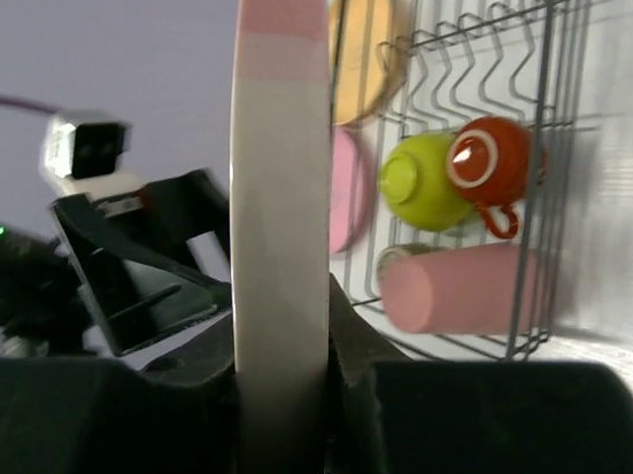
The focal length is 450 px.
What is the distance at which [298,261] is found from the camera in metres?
0.08

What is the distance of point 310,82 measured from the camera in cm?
7.8

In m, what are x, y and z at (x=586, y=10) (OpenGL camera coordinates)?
(0.239, 0.200, -0.391)

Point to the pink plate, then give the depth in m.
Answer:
[342,188], 0.671 m

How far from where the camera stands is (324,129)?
78 mm

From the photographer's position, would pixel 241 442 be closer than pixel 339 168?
Yes

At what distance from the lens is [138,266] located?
0.26 m

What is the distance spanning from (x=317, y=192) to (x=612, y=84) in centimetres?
40.5

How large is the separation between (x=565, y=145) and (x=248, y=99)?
41.1 cm

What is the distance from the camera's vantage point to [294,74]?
0.254ft

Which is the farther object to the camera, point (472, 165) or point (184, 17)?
point (184, 17)

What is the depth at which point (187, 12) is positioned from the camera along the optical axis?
0.80 meters

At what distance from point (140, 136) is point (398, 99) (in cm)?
45.9

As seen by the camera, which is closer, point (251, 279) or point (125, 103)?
point (251, 279)

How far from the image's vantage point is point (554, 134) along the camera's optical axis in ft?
1.35

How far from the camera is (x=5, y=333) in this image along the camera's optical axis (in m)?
0.34

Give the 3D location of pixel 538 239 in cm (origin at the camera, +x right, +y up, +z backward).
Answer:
(21.0, -0.2, -42.7)

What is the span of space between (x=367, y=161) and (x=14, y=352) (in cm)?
45.5
